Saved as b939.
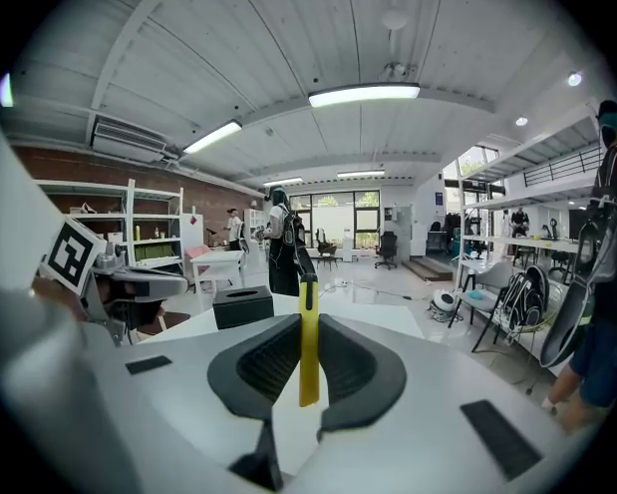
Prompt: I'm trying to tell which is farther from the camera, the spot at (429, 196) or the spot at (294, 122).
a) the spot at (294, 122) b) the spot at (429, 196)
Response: b) the spot at (429, 196)

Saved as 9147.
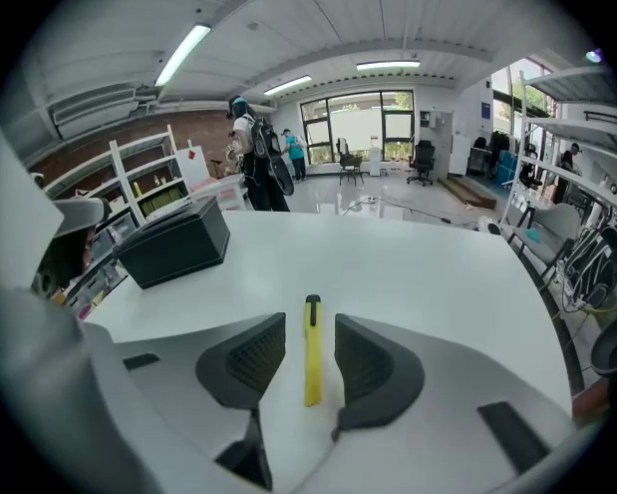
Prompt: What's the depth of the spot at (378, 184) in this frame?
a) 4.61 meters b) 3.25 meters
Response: b) 3.25 meters

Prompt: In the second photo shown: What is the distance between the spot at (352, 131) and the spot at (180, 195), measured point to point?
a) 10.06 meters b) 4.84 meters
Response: b) 4.84 meters

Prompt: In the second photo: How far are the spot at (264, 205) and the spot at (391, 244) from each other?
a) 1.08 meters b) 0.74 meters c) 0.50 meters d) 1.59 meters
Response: d) 1.59 meters

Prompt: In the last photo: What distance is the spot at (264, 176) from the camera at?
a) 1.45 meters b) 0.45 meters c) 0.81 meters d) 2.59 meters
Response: a) 1.45 meters

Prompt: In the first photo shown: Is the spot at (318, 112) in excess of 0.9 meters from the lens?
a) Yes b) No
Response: a) Yes

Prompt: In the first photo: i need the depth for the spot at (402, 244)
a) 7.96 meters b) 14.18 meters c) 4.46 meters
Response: c) 4.46 meters

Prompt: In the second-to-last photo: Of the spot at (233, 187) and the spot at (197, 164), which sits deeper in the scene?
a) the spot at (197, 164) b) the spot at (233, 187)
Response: b) the spot at (233, 187)

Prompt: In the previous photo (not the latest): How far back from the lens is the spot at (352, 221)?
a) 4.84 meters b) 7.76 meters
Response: a) 4.84 meters

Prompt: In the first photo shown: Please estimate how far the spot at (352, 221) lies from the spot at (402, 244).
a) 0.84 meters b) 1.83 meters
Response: b) 1.83 meters

